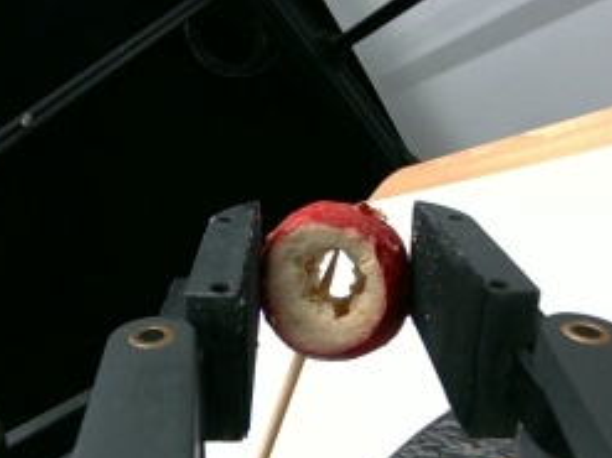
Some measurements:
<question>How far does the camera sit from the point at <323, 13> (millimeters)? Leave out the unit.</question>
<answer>1530</answer>
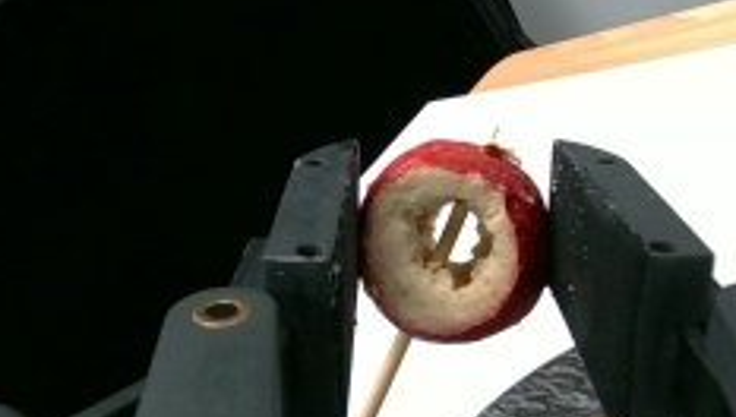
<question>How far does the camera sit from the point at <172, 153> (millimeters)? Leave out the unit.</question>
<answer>1339</answer>
